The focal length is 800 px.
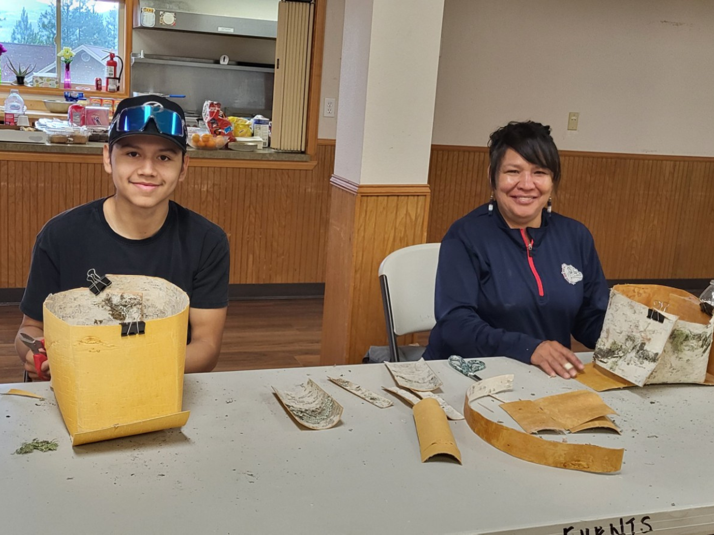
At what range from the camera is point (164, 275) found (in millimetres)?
1808

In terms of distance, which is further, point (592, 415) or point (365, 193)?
point (365, 193)

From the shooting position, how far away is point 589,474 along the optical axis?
4.27 feet

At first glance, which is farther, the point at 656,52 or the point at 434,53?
the point at 656,52

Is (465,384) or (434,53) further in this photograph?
(434,53)

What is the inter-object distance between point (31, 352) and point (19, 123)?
2.98 m

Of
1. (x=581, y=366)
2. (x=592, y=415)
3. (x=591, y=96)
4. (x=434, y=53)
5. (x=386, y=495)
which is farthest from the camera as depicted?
(x=591, y=96)

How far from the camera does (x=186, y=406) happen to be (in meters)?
1.46

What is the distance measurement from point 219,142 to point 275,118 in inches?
14.5

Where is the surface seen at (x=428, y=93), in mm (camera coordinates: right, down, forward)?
(266, -647, 2981)

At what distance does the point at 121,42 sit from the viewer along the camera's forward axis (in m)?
7.14

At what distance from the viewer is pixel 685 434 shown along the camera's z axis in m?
1.47

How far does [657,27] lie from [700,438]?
4186mm

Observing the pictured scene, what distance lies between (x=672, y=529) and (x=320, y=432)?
58 centimetres

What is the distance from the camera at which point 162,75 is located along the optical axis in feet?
22.9

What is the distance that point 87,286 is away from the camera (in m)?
1.67

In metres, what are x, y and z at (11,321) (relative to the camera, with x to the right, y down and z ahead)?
(-1.68, 0.27, 3.95)

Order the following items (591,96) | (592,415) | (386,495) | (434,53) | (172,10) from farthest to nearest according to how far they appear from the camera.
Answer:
(172,10)
(591,96)
(434,53)
(592,415)
(386,495)

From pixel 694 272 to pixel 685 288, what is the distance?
167mm

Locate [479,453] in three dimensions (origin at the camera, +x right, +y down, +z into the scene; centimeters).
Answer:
(21, 31, 136)

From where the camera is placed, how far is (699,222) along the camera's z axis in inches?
212

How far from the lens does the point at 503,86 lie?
15.7ft

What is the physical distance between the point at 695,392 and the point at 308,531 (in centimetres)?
100
